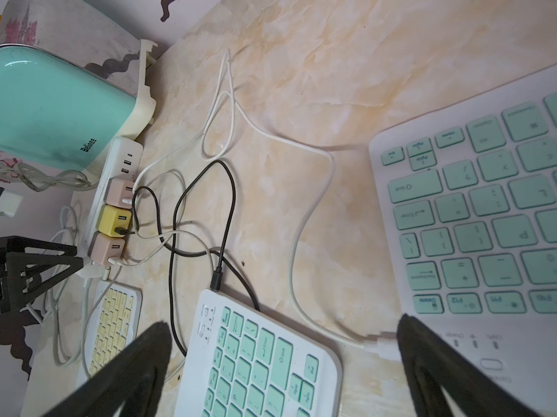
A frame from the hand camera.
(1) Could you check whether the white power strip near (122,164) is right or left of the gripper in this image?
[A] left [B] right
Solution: A
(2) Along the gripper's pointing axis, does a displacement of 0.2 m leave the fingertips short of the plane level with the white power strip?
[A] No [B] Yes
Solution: B
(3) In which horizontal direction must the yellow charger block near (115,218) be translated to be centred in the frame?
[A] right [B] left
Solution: A
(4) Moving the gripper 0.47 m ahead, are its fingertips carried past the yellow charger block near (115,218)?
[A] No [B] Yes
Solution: B
